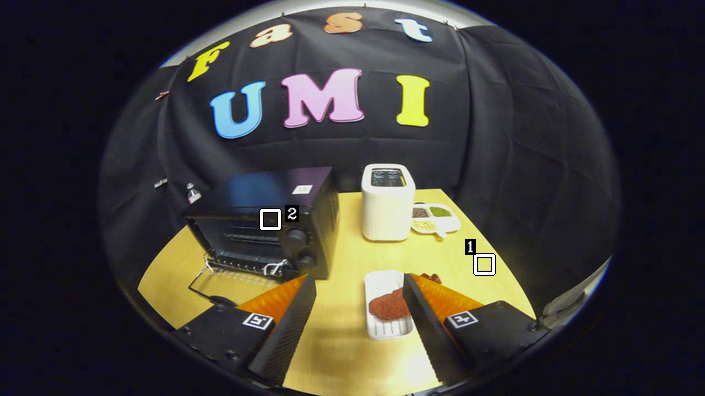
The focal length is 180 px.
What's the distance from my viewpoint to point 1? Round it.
0.33 m

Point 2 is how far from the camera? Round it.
0.25 m

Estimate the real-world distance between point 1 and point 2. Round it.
0.46 m

